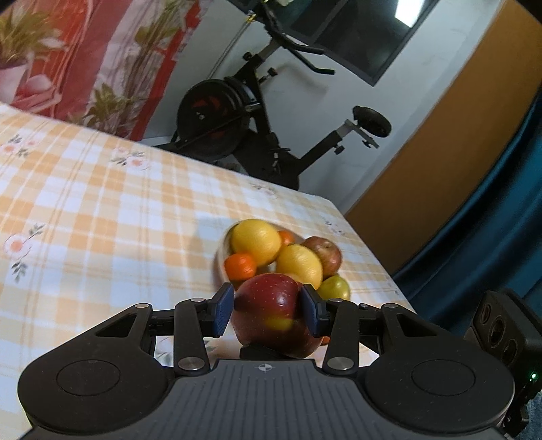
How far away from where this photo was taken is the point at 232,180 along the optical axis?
18.34 inches

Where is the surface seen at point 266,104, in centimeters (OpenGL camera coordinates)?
(0.8, 76.5, -141.7)

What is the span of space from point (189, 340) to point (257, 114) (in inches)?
50.62

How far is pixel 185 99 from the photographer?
50.31 inches

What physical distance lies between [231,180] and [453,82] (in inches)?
33.37

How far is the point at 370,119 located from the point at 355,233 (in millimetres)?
614

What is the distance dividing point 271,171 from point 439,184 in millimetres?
797

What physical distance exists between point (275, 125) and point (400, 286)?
3.678ft

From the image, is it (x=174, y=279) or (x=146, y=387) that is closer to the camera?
(x=146, y=387)

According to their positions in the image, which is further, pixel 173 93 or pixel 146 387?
pixel 173 93

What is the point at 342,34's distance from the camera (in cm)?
118.5

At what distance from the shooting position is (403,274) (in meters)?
0.89

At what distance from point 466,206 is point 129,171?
1004mm

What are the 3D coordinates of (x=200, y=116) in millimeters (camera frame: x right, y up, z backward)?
(-364, 627, -1279)

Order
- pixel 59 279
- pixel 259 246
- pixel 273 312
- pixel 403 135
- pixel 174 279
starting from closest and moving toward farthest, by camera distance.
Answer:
pixel 273 312 → pixel 59 279 → pixel 174 279 → pixel 259 246 → pixel 403 135

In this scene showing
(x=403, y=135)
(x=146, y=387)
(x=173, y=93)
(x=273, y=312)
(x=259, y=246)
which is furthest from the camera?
(x=173, y=93)

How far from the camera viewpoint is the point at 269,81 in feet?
4.48

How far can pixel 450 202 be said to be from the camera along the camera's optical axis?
2.429ft

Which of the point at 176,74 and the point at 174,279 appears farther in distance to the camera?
the point at 176,74

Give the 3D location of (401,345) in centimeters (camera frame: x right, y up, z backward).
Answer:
(4.1, -3.5, -6.3)

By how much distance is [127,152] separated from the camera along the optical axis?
346 millimetres

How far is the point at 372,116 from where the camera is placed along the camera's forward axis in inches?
36.36

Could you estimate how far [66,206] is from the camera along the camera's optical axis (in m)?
0.21
